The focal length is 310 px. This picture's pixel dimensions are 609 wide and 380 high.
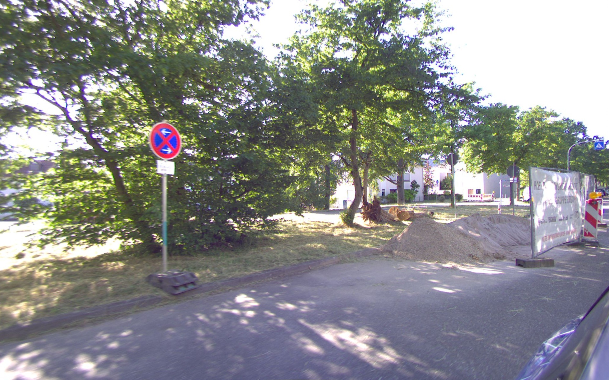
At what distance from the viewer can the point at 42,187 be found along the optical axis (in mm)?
7786

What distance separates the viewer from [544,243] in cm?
666

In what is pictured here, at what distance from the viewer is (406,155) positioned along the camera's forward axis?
45.5ft

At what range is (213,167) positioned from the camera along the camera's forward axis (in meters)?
7.60

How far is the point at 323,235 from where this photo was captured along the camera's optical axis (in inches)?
399

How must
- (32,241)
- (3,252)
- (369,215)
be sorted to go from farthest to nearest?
(369,215) → (3,252) → (32,241)

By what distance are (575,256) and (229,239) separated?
352 inches

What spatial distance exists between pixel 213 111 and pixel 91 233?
3711 mm

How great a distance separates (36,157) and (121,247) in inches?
114

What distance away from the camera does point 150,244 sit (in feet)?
27.5

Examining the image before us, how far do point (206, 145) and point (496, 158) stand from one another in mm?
28222

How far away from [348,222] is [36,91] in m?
10.7

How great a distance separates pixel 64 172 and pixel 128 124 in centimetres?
213

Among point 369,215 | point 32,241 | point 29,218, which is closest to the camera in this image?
point 29,218

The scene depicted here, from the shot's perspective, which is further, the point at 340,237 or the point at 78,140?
the point at 340,237

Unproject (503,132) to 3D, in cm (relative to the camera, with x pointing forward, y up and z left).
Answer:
(2904, 477, -1878)

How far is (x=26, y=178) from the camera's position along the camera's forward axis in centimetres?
661

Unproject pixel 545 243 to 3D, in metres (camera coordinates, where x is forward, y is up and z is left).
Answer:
(6.69, -1.17, -5.20)

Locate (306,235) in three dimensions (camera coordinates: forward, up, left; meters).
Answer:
(10.24, -1.54, -0.20)

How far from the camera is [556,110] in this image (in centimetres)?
2734

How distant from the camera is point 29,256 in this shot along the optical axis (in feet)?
26.0

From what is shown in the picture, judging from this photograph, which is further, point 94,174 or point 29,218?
point 94,174

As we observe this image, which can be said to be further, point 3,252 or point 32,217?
point 3,252
